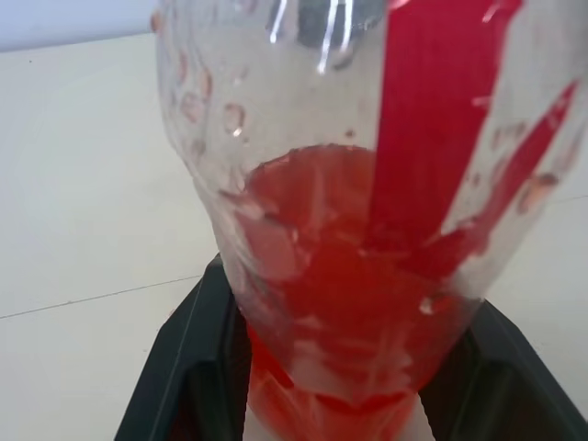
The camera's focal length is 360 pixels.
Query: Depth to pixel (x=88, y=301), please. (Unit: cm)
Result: 15.8 centimetres.
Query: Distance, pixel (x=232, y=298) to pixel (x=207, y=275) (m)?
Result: 0.009 metres.
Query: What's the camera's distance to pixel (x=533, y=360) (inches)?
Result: 2.6 inches.
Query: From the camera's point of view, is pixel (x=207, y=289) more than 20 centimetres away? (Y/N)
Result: N.
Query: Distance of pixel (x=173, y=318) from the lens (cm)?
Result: 6.7 centimetres.
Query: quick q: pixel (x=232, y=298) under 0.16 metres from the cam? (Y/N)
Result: Y.
